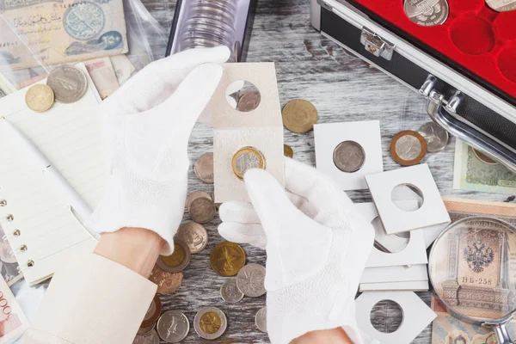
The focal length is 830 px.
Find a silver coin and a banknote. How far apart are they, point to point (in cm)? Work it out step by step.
Silver coin: at (67, 83), depth ≈ 63.6 cm
Banknote: at (102, 76), depth ≈ 64.3 cm
Gap in the image plane ≈ 2.7 cm
Depth gap = 64.3 - 63.6 = 0.7 cm
Straight-line distance = √(gap in the image plane² + depth gap²) = √(2.7² + 0.7²) = 2.8 cm
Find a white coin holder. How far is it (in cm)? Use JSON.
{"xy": [402, 216], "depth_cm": 62.4}
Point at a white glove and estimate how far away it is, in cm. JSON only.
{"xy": [154, 141], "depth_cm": 54.6}
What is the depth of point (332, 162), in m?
0.633
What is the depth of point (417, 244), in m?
0.622
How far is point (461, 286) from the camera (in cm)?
62.5
